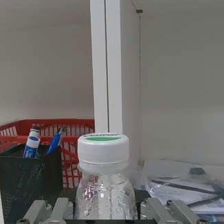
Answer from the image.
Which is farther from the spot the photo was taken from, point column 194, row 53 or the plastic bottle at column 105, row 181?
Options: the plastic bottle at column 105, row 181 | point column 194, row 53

point column 194, row 53

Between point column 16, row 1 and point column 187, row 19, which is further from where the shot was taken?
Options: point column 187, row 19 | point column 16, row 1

point column 187, row 19

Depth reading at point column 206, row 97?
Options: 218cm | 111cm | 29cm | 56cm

56cm

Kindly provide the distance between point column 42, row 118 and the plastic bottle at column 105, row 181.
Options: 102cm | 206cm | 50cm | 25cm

50cm

